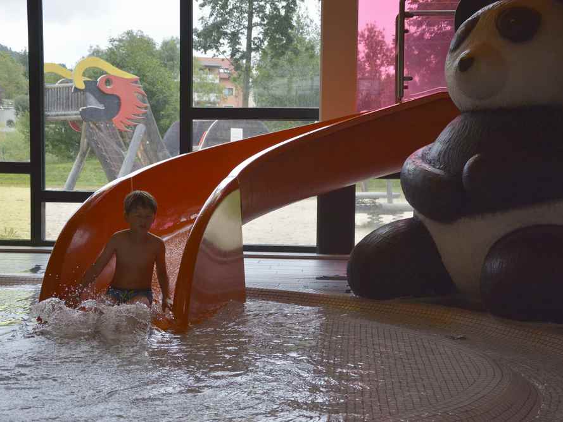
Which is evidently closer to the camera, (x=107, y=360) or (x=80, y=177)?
(x=107, y=360)

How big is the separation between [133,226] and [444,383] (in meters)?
1.30

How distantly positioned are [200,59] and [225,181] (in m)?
2.42

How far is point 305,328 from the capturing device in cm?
235

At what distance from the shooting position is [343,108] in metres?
4.47

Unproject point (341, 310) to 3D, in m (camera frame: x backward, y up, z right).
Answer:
(-2.72, -0.43, 0.25)

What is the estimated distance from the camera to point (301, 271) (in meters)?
4.00

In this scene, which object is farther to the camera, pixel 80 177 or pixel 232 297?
pixel 80 177

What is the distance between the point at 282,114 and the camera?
4730 mm

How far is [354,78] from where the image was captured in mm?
4461

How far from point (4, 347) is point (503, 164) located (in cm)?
184

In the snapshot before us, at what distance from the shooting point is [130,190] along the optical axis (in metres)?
3.10

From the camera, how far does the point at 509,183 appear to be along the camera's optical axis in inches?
94.1

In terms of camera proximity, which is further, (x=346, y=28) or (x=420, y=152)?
(x=346, y=28)

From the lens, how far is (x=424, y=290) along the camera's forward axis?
8.94 feet

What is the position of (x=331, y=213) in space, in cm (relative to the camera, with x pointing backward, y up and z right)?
(-461, -2, 36)

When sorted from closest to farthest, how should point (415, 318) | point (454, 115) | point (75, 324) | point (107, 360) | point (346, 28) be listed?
point (107, 360), point (75, 324), point (415, 318), point (454, 115), point (346, 28)

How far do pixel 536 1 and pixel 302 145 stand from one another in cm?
119

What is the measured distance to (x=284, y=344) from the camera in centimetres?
211

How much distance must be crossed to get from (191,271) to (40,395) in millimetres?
787

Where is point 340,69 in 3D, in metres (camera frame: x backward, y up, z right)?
(-4.45, 0.99, 0.41)

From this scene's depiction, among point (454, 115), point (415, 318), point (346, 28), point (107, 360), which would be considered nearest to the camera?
point (107, 360)

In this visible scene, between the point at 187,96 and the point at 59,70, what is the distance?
103 cm
